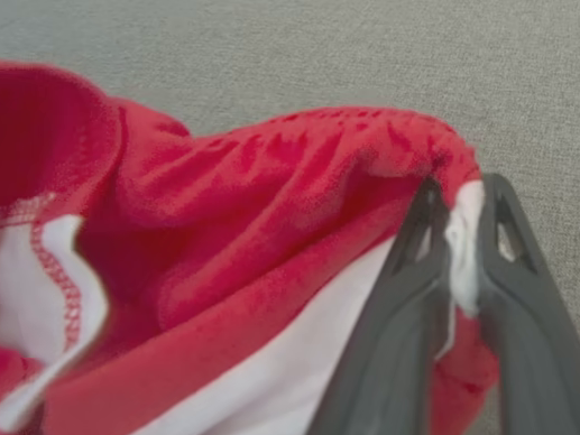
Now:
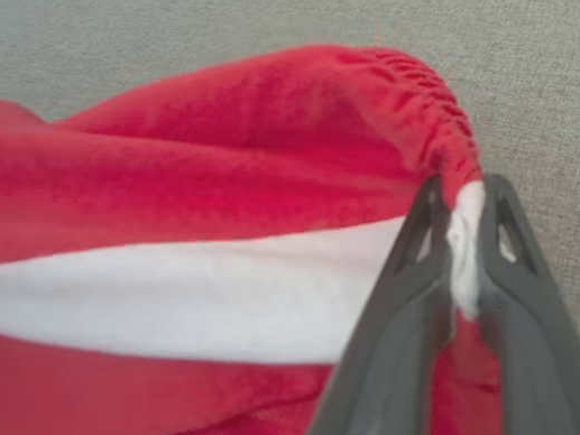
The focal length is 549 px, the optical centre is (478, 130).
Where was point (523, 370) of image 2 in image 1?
on the gripper
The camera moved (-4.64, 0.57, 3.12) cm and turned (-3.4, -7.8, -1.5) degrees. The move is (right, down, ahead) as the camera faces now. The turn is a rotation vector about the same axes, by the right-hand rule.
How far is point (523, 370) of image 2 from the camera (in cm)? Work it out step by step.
In image 1: it moves with the camera, so can't triangulate
Depth by eye: about 6.5 cm
